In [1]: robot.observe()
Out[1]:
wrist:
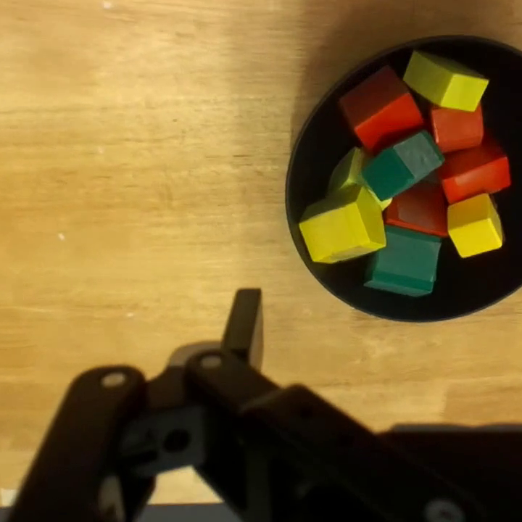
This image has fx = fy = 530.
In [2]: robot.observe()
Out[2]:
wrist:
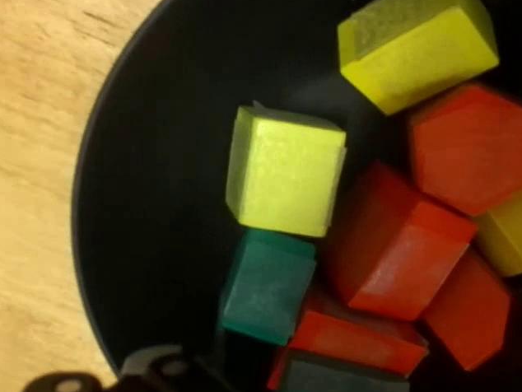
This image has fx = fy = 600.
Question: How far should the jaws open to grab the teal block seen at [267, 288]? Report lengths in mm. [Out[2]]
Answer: 25mm.

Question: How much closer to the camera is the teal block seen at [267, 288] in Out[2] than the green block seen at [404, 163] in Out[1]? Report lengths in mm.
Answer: 114mm.

